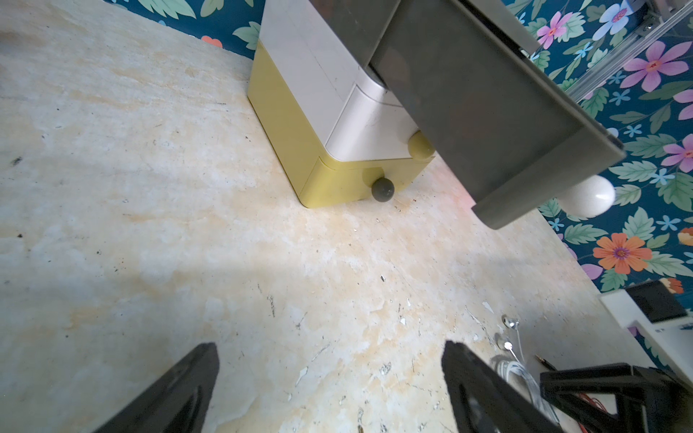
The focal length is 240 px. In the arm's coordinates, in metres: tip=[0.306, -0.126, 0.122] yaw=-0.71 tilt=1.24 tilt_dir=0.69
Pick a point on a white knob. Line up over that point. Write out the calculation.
White knob: pixel (585, 200)
Spot straight below the gripper: (265, 395)
Gap right in the picture ≈ 0.160 m
Gap up in the picture ≈ 0.093 m
Picture right, in the arm's axes = (cos(yaw), sin(yaw)) = (cos(-0.71), sin(-0.71)) = (0.758, -0.652)
Picture up, in the arm's axes = (-sin(yaw), cos(yaw)) = (0.652, 0.758)
Move = gap right × picture right + gap up × picture up = 0.160 × (0.758, -0.652) + 0.093 × (0.652, 0.758) = (0.182, -0.034) m
New position = tip + move = (0.306, -0.126) + (0.182, -0.034) = (0.488, -0.160) m
Length of the move = √(0.182² + (-0.034)²) = 0.185 m
Lined up before moving (within 0.02 m)? 0.185 ≥ 0.02, so no
